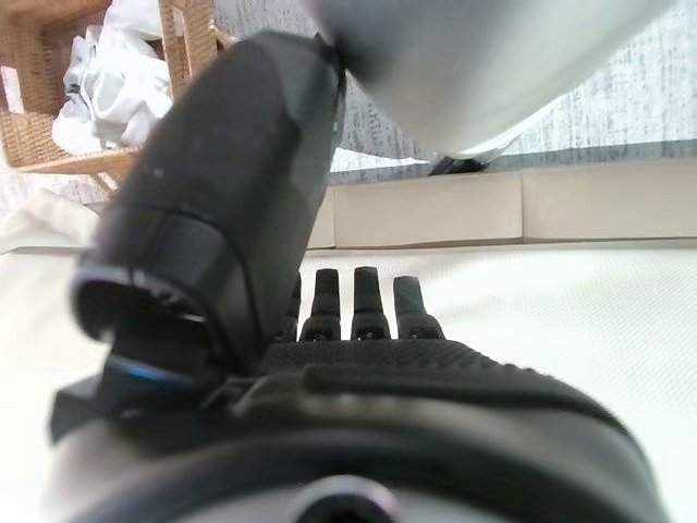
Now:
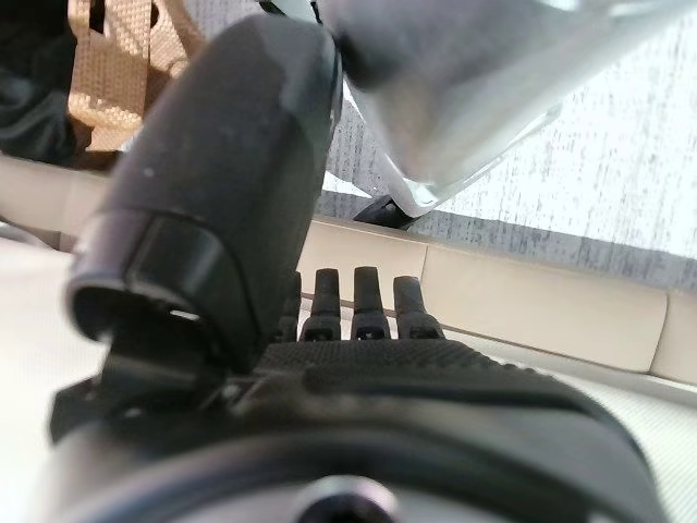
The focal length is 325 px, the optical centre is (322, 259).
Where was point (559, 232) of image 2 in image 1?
[636, 143]
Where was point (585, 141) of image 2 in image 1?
[640, 48]
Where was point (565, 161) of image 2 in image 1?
[626, 73]
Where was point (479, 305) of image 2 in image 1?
[581, 219]
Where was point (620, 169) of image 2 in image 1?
[683, 66]
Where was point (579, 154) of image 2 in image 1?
[638, 62]
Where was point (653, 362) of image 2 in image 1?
out of view
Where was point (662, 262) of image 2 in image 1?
out of view
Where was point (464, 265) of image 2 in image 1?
[557, 185]
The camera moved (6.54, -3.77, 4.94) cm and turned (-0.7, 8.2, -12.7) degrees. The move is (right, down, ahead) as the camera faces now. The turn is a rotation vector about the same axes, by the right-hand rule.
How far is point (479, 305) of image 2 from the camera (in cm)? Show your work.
Match in image 1: (581, 219)
Lens distortion: small
With the camera's turn undone = (581, 219) rotated by (0.7, -8.2, 12.7) degrees = (515, 267)
Parallax in y = 267 − 305 = -38 px
Pixels from centre = 267 − 259 = 8 px
Depth = (focal length × move down − pixels from centre × move ahead) ÷ parallax = (325 × (-3.77) − 8 × 4.94) ÷ (-38) = (-1225.25 − 39.52) ÷ (-38) = -1264.77 ÷ (-38) = 33.3 cm
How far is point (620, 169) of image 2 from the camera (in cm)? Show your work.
Match in image 1: (683, 66)
Lens distortion: too large to triangulate
Depth by eye ≈ 45.7 cm
